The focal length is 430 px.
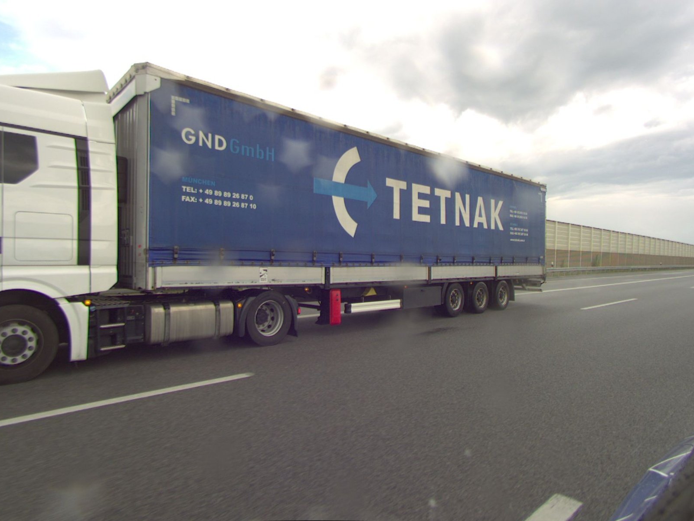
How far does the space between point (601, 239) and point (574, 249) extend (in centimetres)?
1049

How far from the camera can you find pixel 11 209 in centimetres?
478

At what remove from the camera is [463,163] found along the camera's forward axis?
11558 millimetres

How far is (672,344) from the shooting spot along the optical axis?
25.8ft

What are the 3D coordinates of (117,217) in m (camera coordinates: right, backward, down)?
(-3.10, -5.60, -0.55)

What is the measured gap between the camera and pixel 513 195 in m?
13.5

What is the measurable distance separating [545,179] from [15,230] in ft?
48.9

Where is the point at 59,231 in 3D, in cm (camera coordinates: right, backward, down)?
(-357, -510, -34)

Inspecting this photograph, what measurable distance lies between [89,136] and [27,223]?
51.2 inches

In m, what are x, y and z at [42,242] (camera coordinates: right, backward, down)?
(-3.70, -4.99, -0.21)

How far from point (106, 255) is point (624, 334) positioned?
942cm

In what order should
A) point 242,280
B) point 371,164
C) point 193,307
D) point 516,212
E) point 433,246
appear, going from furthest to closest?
1. point 516,212
2. point 433,246
3. point 371,164
4. point 242,280
5. point 193,307

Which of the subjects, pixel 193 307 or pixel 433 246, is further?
pixel 433 246

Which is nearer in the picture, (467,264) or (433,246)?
(433,246)

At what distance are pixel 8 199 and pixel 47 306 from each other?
132cm

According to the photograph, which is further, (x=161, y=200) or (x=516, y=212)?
(x=516, y=212)

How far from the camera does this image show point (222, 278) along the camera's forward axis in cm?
659

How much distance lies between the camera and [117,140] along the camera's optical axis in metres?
5.62

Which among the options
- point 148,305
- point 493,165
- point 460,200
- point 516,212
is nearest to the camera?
point 148,305

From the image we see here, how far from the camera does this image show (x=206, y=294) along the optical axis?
800cm

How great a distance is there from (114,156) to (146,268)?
1519 millimetres

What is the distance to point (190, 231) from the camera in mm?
6236

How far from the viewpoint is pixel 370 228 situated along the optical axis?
908 cm
